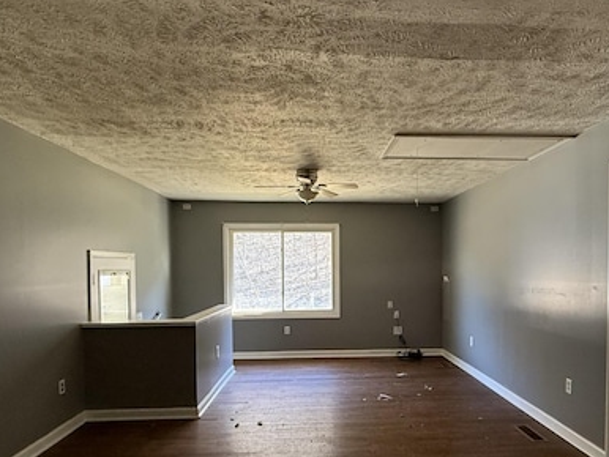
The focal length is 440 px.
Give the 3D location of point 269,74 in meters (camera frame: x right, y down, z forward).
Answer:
(-0.17, -0.78, 2.41)

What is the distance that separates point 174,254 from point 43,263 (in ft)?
10.8

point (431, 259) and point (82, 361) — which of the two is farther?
point (431, 259)

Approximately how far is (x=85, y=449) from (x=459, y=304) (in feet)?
15.5

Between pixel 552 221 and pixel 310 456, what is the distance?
2.76m

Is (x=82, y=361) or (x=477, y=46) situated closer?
(x=477, y=46)

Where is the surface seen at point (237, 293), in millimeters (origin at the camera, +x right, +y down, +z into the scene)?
(-1025, 1076, 6985)

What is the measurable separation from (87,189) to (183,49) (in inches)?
106

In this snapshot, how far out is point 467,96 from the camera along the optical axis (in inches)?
104

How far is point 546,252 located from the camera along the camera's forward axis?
3609 mm

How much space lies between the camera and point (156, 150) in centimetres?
399

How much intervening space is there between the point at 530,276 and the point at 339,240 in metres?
3.44

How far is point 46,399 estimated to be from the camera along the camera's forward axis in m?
3.55

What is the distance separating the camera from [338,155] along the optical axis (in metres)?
3.99

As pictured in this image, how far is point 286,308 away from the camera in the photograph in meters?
6.93

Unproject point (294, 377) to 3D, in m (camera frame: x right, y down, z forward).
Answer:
(-0.11, 1.94, 5.46)

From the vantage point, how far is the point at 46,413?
3.53 metres

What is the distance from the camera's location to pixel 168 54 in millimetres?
2240

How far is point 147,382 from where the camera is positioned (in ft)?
13.6

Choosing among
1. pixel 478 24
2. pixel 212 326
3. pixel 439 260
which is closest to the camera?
pixel 478 24

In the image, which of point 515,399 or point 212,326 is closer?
point 515,399

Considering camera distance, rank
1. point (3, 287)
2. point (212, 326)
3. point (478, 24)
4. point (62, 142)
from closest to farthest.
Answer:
point (478, 24)
point (3, 287)
point (62, 142)
point (212, 326)

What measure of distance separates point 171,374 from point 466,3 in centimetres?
380
